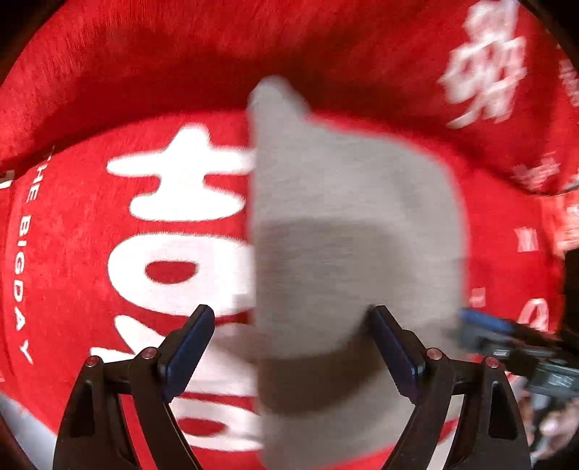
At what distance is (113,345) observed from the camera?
0.403 feet

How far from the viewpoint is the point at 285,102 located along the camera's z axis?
0.16m

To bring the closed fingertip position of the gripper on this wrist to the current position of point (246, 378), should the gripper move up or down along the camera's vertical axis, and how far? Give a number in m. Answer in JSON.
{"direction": "down", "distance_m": 0.058}

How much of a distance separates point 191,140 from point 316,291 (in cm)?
16.5

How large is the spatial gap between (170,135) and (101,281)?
0.14 metres

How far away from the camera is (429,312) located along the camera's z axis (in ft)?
0.47

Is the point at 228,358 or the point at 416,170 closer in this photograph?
the point at 228,358

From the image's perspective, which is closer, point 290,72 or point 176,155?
point 290,72

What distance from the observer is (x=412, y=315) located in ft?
0.46

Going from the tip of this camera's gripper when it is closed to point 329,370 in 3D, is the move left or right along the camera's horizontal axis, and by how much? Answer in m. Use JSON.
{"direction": "right", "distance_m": 0.025}

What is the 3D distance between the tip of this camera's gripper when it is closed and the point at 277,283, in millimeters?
15

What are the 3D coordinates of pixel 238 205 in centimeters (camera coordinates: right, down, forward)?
(-4.1, -3.1, 16.6)

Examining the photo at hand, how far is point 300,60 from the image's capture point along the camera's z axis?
0.12 metres

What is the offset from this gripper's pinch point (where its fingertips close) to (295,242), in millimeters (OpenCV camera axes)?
(2, -38, 7)

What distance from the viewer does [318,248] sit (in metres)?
0.14

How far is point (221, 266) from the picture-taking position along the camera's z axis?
0.506 feet

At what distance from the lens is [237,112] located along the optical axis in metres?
0.18

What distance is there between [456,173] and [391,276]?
214 mm

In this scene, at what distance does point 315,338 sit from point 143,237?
0.477 ft

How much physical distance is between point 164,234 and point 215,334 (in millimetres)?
84

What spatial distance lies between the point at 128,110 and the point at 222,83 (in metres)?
0.10

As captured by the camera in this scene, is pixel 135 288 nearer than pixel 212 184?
Yes

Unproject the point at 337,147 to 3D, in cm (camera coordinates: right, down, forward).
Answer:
(3.6, -7.8, 16.0)

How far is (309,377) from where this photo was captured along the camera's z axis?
12.5 cm

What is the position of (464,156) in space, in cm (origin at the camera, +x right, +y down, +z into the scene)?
(24.8, -12.9, 22.8)
